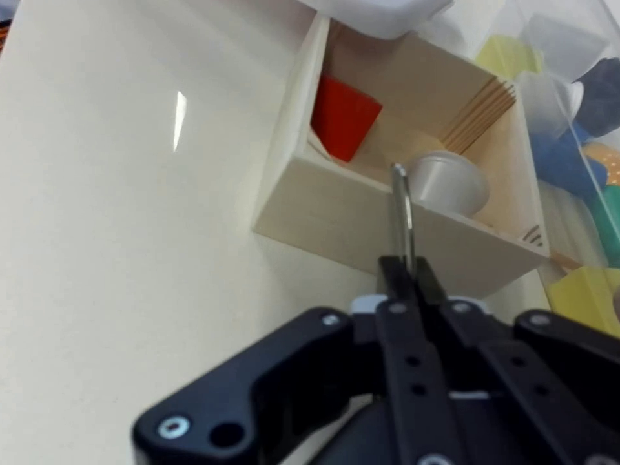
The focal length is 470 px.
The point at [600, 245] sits 27.3 cm from the camera.
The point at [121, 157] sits 22.9 cm from the camera.
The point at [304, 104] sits 20.8 cm from the camera.
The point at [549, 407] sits 8.3 cm from the camera.
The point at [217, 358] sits 20.0 cm from the camera.
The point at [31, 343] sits 17.6 cm from the camera.
